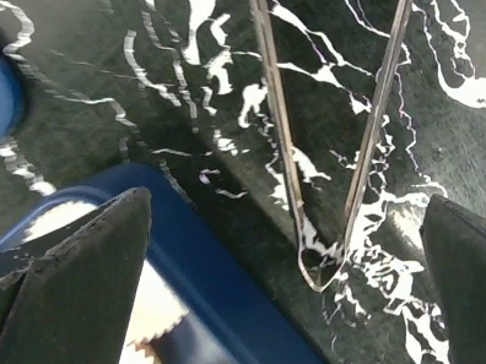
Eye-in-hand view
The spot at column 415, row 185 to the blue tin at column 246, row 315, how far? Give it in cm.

About 9.5cm.

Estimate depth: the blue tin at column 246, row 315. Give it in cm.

About 20.8cm.

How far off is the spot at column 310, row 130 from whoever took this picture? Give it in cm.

About 21.9cm.

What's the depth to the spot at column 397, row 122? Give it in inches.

About 8.3in.

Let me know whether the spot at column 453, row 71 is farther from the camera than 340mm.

No.

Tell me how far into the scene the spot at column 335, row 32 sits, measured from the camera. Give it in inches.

About 8.2in.

